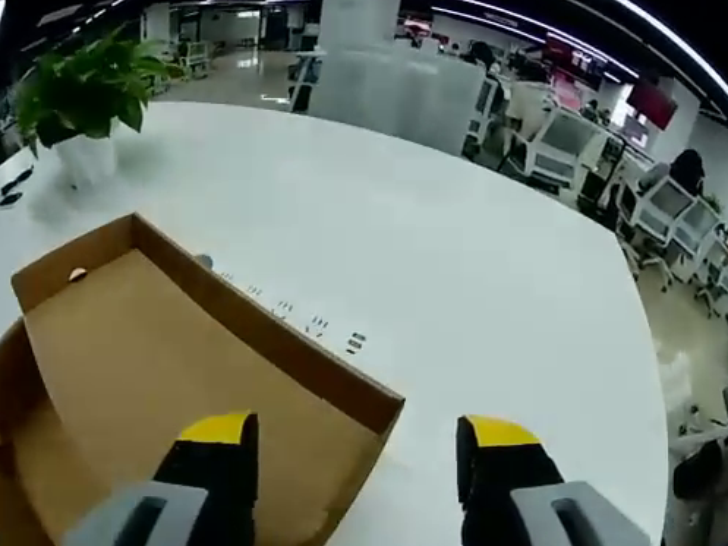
> farther from camera: the point at (x=230, y=252) than the point at (x=119, y=445)? Reply YES or NO.
YES
> Guess how far the point at (x=113, y=292) is from the lens. Use a full sentence.
Relative to the camera, the point at (x=113, y=292) sits at a depth of 204 millimeters.
> closest to cam between the point at (x=459, y=214) and the point at (x=188, y=296)? Use a full sentence.
In the comparison between the point at (x=459, y=214) and the point at (x=188, y=296), the closer to the camera is the point at (x=188, y=296).
> Using depth, how far is the point at (x=113, y=292) from the point at (x=298, y=252)? Use a full sentence.
The Euclidean distance from the point at (x=113, y=292) to the point at (x=298, y=252) measures 226 millimeters.
> How far into the scene is the point at (x=298, y=252), counting from the camera? Use a full sentence.
The distance between the lens and the point at (x=298, y=252) is 380 millimeters.
> So how far away from us is the point at (x=506, y=104) in this picture? Use a full sentence.
Measured from the camera, the point at (x=506, y=104) is 2066 millimeters away.
